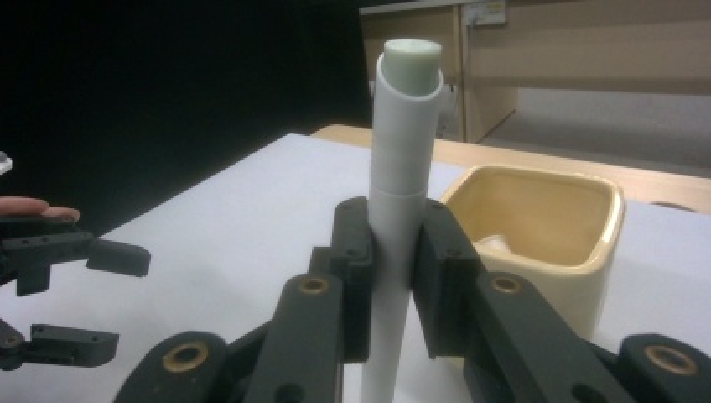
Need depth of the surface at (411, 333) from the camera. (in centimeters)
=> 26.5cm
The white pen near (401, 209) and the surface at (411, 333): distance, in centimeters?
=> 20.8cm
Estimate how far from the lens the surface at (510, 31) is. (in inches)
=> 58.4in
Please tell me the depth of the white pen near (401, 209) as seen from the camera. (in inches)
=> 3.2in
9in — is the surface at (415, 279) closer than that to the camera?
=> Yes
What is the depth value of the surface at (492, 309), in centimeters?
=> 6.2cm
